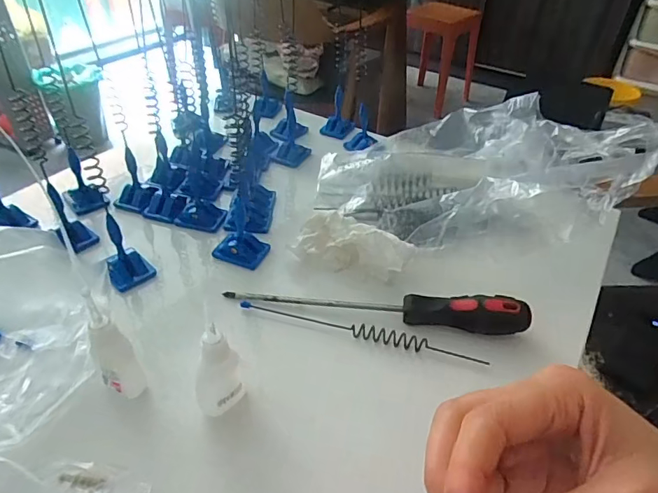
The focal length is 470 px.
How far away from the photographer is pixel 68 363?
0.318m

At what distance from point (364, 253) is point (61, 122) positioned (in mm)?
1909

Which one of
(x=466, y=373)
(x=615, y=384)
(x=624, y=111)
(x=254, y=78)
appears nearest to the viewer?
(x=466, y=373)

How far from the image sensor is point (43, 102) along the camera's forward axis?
70.91 inches

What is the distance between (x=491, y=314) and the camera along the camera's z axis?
35.2cm

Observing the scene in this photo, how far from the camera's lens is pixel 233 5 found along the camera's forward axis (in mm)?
1336

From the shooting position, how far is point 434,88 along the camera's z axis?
247.6cm

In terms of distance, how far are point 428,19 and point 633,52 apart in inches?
36.26

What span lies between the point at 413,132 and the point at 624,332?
535mm

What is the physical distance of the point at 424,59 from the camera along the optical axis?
2721 millimetres

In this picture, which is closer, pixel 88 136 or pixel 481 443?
pixel 481 443

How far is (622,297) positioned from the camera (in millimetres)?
835

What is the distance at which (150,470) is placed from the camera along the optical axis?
277mm

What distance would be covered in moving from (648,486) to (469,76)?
2.660 m

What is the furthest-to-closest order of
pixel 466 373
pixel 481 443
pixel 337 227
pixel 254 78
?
1. pixel 254 78
2. pixel 337 227
3. pixel 466 373
4. pixel 481 443

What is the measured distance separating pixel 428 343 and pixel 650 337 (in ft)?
2.057

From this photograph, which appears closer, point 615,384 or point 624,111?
point 615,384

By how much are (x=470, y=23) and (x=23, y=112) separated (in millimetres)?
1971

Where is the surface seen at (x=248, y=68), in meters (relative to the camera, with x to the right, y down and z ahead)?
(-0.255, -0.562, 1.478)

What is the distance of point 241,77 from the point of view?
1.507m

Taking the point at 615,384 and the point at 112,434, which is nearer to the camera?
the point at 112,434

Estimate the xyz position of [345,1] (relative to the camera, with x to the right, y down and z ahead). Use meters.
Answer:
(0.065, -0.966, 1.850)

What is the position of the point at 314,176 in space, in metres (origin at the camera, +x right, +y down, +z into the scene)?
(-0.017, -0.083, 0.560)
